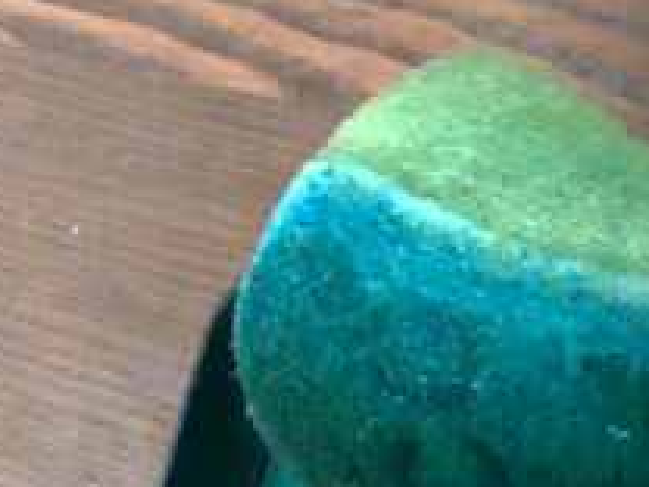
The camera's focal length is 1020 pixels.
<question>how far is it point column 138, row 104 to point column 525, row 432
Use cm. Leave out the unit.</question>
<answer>22.0</answer>
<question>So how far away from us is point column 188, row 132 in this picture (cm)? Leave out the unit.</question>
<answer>26.8</answer>
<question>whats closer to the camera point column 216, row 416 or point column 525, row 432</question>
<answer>point column 525, row 432</answer>
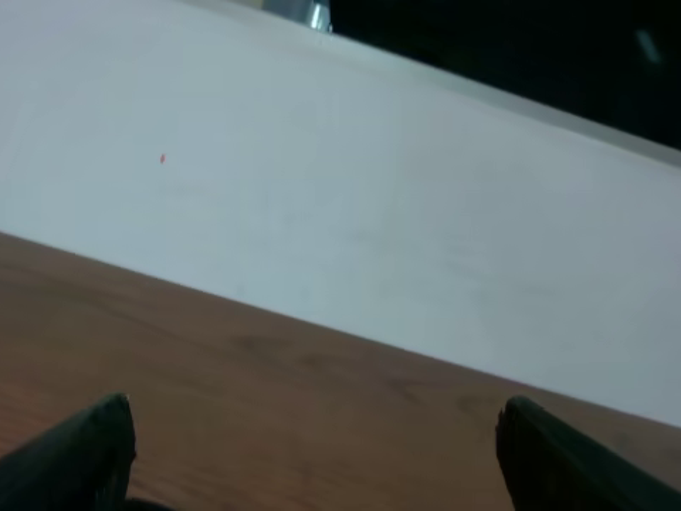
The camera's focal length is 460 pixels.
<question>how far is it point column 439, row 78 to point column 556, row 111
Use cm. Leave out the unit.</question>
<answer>15.7</answer>
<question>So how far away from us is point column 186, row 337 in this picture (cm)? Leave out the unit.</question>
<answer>52.4</answer>
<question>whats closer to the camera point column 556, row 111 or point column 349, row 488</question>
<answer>point column 349, row 488</answer>
